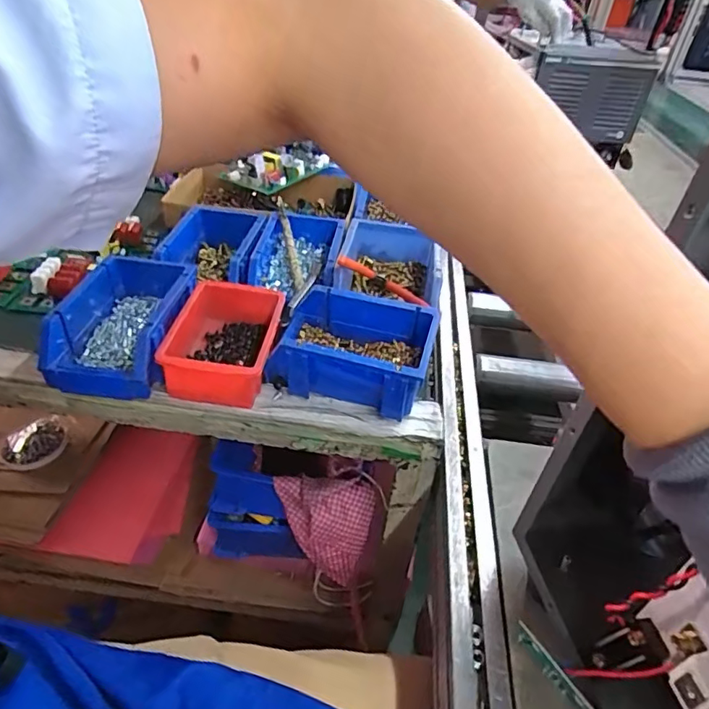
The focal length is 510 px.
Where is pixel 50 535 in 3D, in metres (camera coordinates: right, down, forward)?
(-0.450, 0.267, 0.759)

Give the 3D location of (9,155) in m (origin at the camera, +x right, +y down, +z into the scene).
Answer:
(-0.112, -0.065, 0.167)

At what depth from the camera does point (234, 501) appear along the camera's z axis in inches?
26.52

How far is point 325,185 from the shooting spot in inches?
32.89

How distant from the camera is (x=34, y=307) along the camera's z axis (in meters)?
0.59

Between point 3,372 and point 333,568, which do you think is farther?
point 333,568

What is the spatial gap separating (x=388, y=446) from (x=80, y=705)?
1.024 ft

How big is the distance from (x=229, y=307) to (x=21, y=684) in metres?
0.38

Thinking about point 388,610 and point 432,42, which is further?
point 388,610

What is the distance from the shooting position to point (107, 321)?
1.800 feet

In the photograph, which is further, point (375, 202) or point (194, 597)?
point (375, 202)

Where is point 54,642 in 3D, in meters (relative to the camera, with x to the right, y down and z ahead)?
(-0.238, 0.228, 0.407)

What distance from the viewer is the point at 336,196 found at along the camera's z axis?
2.752 ft

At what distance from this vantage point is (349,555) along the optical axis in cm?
65.3

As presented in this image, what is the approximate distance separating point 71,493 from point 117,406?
15.87 inches

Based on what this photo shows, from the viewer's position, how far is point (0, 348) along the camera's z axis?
0.54 metres

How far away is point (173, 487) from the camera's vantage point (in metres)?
0.84

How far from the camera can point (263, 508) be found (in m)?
0.68

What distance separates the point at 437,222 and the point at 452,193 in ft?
0.06

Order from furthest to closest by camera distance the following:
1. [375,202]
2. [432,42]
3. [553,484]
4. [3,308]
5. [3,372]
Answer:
[375,202] > [3,308] > [3,372] > [553,484] > [432,42]

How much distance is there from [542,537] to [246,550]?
45.6 cm

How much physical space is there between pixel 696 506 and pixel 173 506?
79.3cm

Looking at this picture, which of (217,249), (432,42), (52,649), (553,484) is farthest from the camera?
(217,249)
